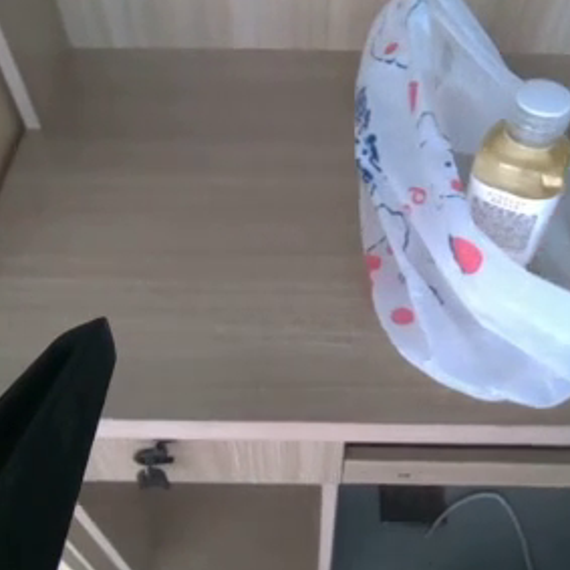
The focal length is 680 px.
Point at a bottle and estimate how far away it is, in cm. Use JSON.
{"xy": [522, 158], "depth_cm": 38.5}
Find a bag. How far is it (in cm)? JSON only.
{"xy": [514, 331], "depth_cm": 40.5}
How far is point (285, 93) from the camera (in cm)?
63.1
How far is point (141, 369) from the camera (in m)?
0.458
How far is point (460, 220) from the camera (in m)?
0.391
